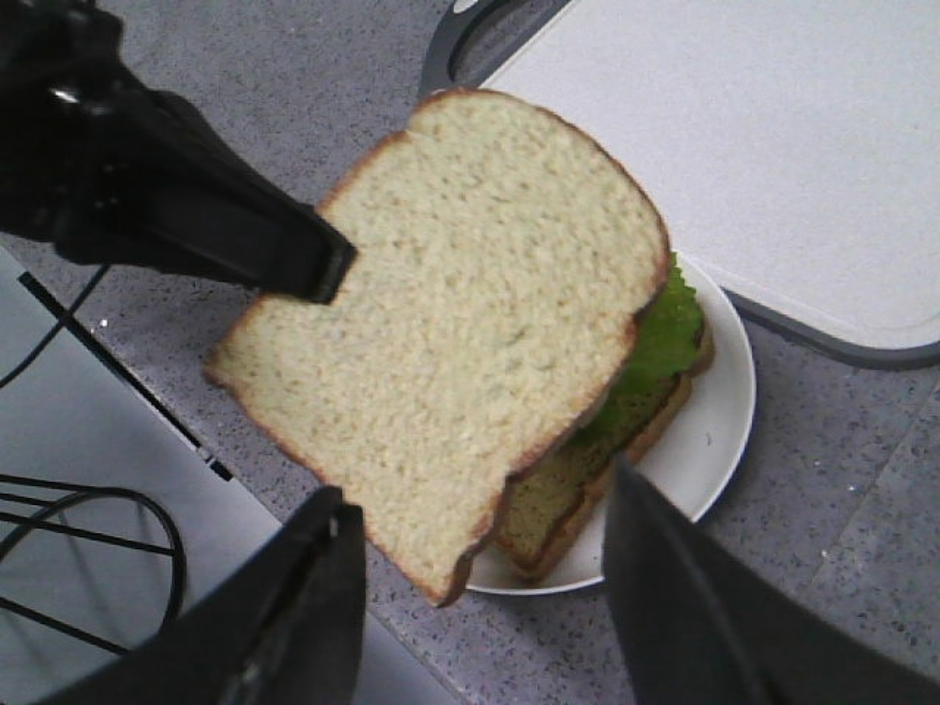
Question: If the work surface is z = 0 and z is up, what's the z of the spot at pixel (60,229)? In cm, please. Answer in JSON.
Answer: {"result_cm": 16.4}

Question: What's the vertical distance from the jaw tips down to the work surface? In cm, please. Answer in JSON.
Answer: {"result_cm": 17.4}

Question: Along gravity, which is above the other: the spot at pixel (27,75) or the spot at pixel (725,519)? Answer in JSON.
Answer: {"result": "spot at pixel (27,75)"}

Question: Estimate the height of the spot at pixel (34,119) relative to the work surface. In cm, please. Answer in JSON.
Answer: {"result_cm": 18.9}

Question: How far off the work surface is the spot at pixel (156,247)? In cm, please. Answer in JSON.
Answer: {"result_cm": 14.9}

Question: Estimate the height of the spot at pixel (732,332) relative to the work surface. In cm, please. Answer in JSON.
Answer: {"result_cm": 1.9}

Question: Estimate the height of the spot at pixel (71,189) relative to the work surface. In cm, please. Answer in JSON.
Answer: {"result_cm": 17.1}

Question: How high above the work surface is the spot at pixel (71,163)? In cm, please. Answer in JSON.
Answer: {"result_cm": 17.6}

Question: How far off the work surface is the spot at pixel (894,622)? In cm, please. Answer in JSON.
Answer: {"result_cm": 0.0}

